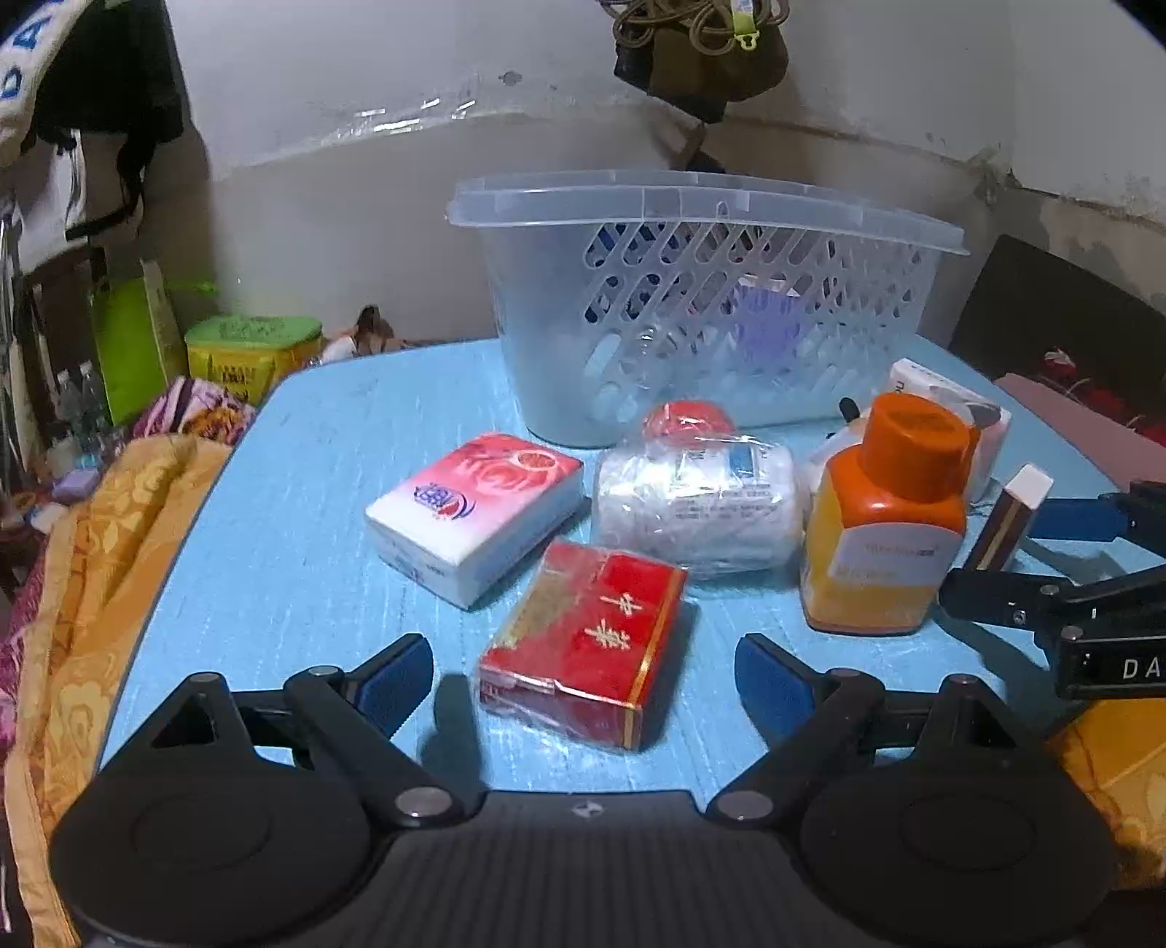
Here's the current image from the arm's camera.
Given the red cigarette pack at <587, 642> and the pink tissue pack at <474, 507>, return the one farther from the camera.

Probably the pink tissue pack.

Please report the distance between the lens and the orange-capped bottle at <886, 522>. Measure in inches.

The depth is 5.3 in.

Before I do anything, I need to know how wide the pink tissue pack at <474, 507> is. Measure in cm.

My estimate is 7.3 cm.

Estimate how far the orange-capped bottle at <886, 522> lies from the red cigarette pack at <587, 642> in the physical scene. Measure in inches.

3.5 in or so.

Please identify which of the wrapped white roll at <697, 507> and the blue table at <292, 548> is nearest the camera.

It's the wrapped white roll.

